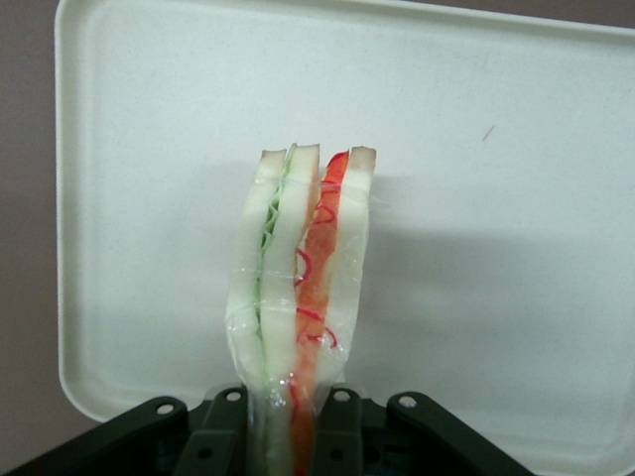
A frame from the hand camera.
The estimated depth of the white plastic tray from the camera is 9.3 inches.
